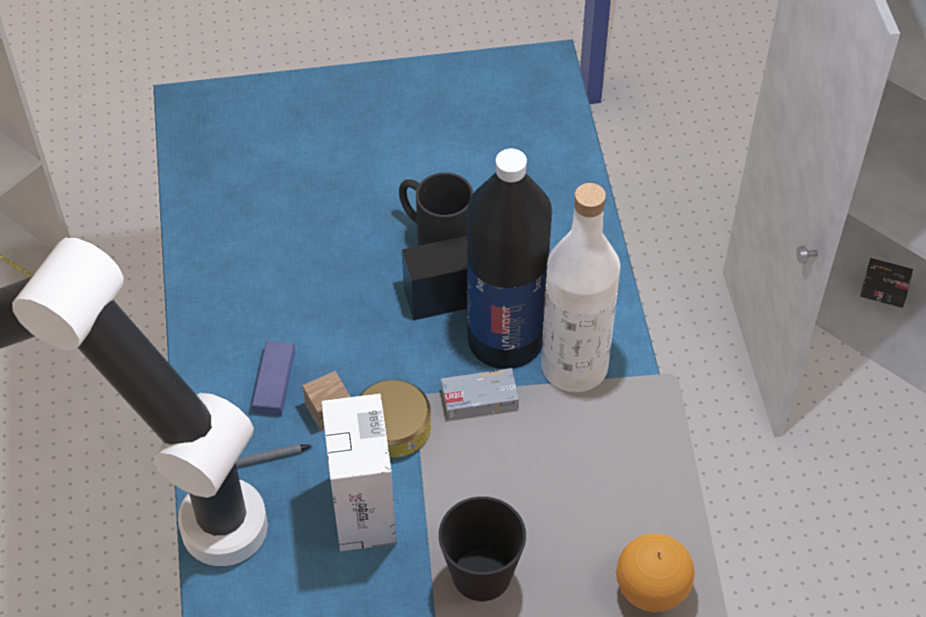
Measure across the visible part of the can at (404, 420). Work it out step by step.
Real span ≈ 8.6 cm
Edge pixels: (385, 380), (418, 447)
Apparent span = √((418 − 385)² + (447 − 380)²) = 75 px
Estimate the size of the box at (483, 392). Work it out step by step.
Real span ≈ 8.1 cm
Edge pixels: (443, 399), (516, 388)
Apparent span = √((516 − 443)² + (399 − 388)²) = 74 px
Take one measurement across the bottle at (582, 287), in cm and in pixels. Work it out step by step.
Real span ≈ 7.3 cm
Edge pixels: (546, 285), (616, 290)
Apparent span = √((616 − 546)² + (290 − 285)²) = 70 px
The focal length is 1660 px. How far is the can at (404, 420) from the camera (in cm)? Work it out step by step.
Depth = focal length × real span / apparent span = 1660 × 8.6 / 75 = 190.3 cm
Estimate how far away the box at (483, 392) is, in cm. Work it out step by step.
Depth = focal length × real span / apparent span = 1660 × 8.1 / 74 = 181.7 cm
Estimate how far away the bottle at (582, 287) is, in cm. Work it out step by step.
Depth = focal length × real span / apparent span = 1660 × 7.3 / 70 = 173.1 cm
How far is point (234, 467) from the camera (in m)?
1.656
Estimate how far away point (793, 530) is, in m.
2.738
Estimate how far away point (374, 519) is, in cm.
170.6
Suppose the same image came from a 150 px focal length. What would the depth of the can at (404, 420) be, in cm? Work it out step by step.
Depth = focal length × real span / apparent span = 150 × 8.6 / 75 = 17.2 cm
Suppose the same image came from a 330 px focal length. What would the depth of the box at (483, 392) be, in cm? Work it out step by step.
Depth = focal length × real span / apparent span = 330 × 8.1 / 74 = 36.1 cm
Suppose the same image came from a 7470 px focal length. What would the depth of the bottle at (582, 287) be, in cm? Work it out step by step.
Depth = focal length × real span / apparent span = 7470 × 7.3 / 70 = 779.0 cm
